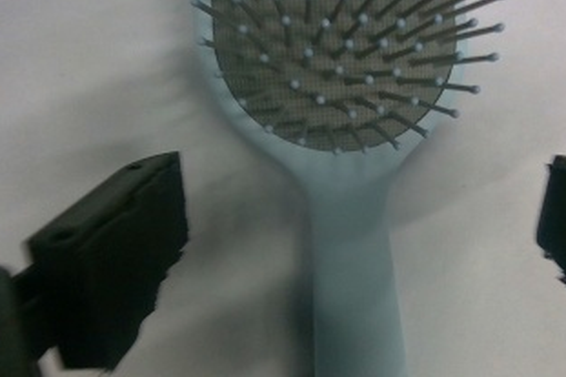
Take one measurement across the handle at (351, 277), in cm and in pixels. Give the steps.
Physical size ~ 2.2 cm
Opposite edges: (314, 279), (394, 276)
Size in the image = sqrt((394 - 314)**2 + (279 - 276)**2) = 80 px
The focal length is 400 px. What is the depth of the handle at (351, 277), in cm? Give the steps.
Distance from the camera = focal length * physical size / size in the image = 400 * 2.2 / 80 = 11.0 cm
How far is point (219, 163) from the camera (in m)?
0.116
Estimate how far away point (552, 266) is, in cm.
13.0
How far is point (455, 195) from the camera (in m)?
0.125
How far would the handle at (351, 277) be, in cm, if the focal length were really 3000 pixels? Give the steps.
Distance from the camera = focal length * physical size / size in the image = 3000 * 2.2 / 80 = 82.5 cm
